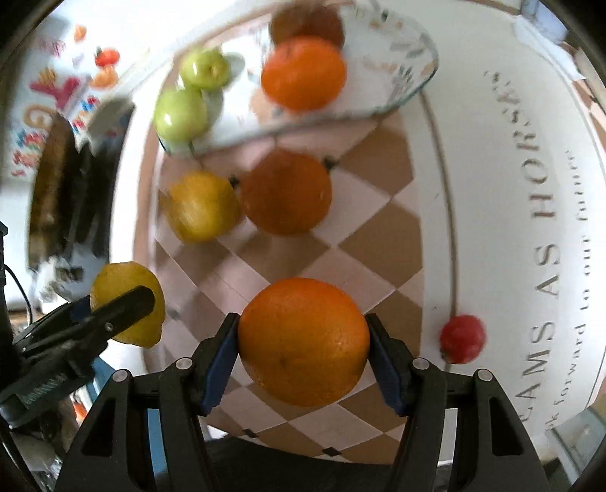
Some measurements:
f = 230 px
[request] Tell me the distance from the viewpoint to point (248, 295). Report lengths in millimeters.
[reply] Relative to the camera, point (248, 295) sits at a depth of 180 millimeters.
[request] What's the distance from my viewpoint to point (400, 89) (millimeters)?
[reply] From where the picture was taken, point (400, 89) is about 121 millimeters away.
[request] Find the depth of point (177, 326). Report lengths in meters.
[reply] Point (177, 326) is at a depth of 0.212 meters.
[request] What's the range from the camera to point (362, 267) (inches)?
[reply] Looking through the camera, point (362, 267) is about 5.9 inches away.
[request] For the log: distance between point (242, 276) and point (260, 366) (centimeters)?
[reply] The estimated distance from point (260, 366) to point (242, 276) is 10.2 centimeters.
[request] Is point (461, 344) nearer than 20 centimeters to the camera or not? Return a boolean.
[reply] true
